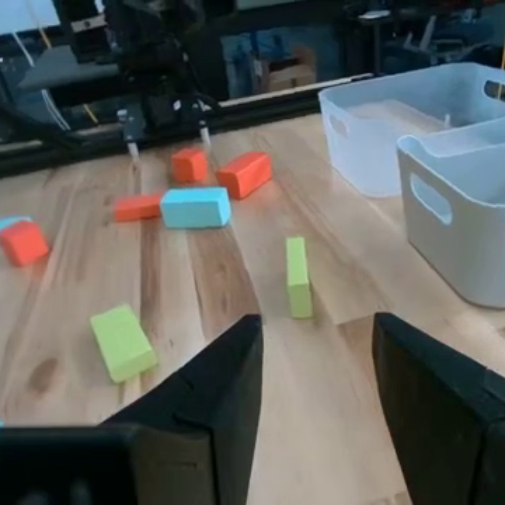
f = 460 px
Towing the red-orange bar block at pixel (133,208) and the lime green bar block at pixel (126,351) away from the lens together, is the red-orange bar block at pixel (133,208) the trailing one?
Answer:
no
Should someone push the lime green bar block at pixel (126,351) leftward, as the camera sees it, to bring it within the gripper's reach?
Answer:
no
If something struck the red-orange bar block at pixel (133,208) on its right as seen in the photo, would the red-orange bar block at pixel (133,208) move toward the middle or the edge of the frame?
Answer:
the edge
If the gripper sweeps from the far left of the camera view to the far right, does it pass the red-orange bar block at pixel (133,208) before or after passing its current position?
Answer:
before
Which of the lime green bar block at pixel (126,351) or the red-orange bar block at pixel (133,208) would a wiper moving downward from the image's top border reach sooner?
Answer:
the red-orange bar block
